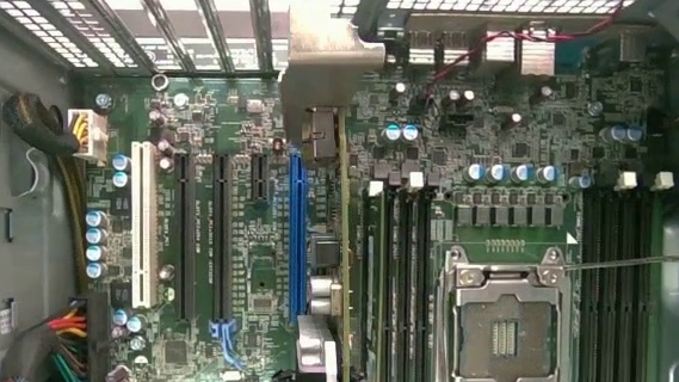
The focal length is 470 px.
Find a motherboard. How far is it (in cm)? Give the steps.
Position in the image: (494, 183)
Endpoints: (110, 293), (657, 280)
Size in pixels = √((657 − 110)² + (293 − 280)²) = 547 px
True size ≈ 30.5 cm
Distance = focal length × true size ÷ size in pixels = 470 × 30.5 ÷ 547 = 26.2 cm
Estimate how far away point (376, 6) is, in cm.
20.4
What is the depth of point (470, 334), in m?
0.26
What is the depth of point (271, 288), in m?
0.26
